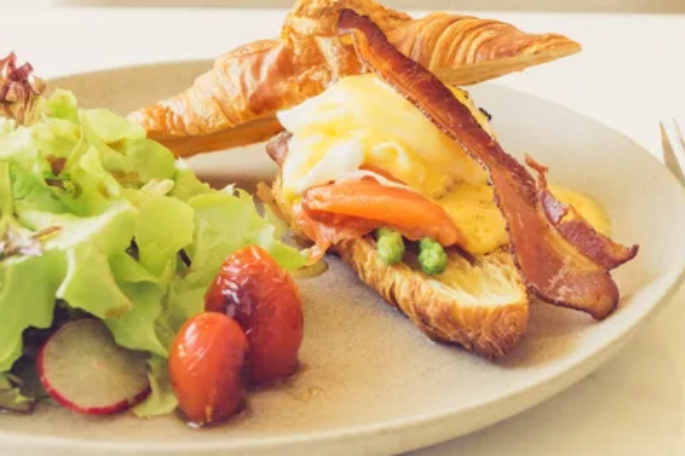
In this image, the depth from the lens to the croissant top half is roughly 58.9 cm.
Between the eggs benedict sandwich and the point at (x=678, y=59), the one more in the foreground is the eggs benedict sandwich.
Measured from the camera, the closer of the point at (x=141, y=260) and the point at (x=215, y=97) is the point at (x=141, y=260).
